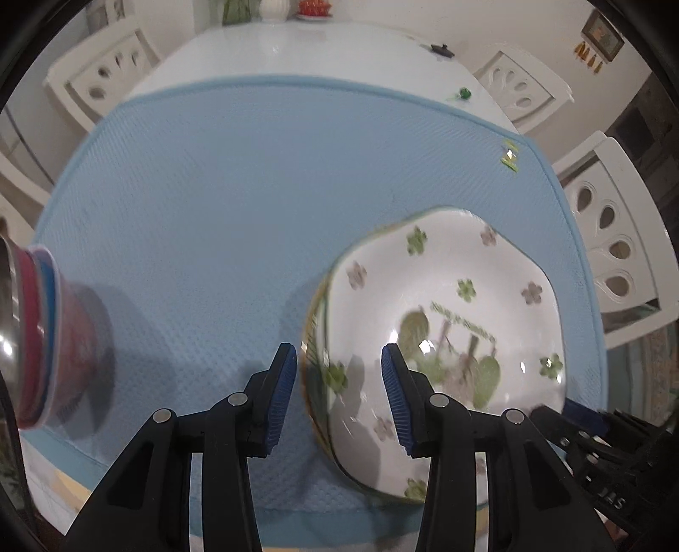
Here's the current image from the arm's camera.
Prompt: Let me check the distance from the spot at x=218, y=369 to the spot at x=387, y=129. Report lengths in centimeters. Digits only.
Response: 28.9

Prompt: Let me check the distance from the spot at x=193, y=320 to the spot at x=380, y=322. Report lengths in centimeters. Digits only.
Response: 12.5

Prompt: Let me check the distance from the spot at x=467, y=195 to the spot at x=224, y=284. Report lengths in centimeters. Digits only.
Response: 24.5

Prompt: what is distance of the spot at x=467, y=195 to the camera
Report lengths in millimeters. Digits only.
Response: 240

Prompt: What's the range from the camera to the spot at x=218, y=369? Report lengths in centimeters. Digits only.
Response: 15.2

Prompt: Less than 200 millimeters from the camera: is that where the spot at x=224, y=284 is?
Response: yes

